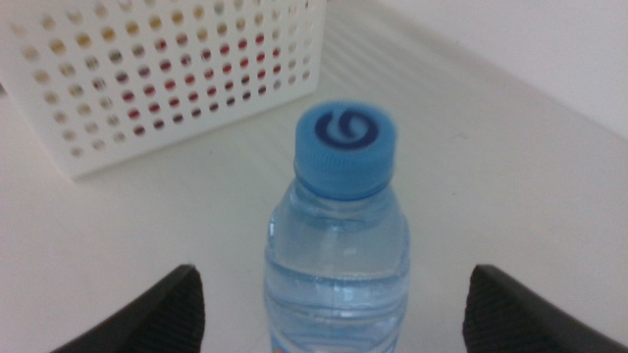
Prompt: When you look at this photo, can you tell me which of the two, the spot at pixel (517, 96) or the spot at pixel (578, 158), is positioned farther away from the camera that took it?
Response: the spot at pixel (517, 96)

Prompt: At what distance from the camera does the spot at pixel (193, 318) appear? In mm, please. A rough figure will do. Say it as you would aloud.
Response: one hundred nine millimetres

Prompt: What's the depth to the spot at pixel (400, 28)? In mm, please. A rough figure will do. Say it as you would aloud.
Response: five hundred fifty-five millimetres

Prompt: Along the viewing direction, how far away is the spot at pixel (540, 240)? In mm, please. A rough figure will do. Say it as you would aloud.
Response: three hundred fifteen millimetres

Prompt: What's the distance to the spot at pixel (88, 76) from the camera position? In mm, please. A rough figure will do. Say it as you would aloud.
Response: three hundred one millimetres

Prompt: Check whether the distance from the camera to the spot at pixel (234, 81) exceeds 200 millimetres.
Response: yep

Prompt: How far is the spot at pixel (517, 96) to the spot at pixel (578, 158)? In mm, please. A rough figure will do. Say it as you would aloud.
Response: ninety-seven millimetres

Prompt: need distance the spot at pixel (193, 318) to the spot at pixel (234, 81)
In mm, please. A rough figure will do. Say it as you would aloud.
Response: two hundred ninety-two millimetres

